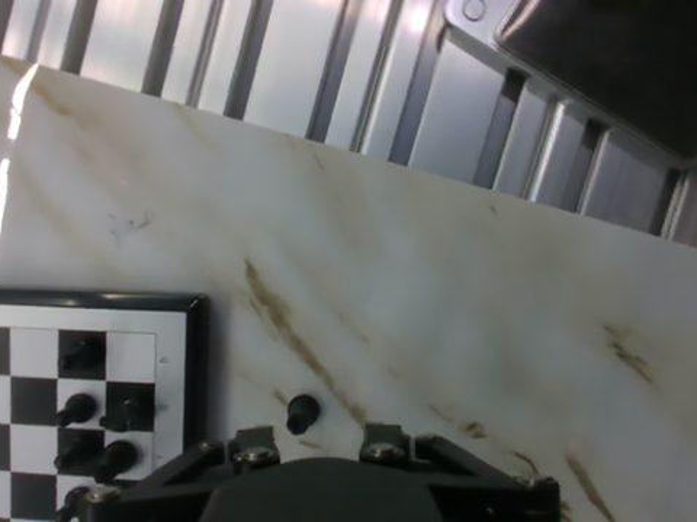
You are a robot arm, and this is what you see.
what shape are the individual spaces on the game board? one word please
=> square
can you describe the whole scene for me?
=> a pale marble-look surface with brown veins fills most of the view, with part of a checkered board holding several dark pieces at the lower left and one more dark piece lying off the board. ridged silvery metal runs along the top, with a dark panel in a silver frame at the upper right. black gripper parts show along the bottom edge.
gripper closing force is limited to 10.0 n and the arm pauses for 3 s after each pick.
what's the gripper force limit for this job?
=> the gripper closing force is limited to 10.0 n.
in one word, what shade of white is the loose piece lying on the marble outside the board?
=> black
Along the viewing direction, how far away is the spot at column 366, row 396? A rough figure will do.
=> about 31 centimetres
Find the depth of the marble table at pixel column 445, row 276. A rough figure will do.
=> about 30 centimetres
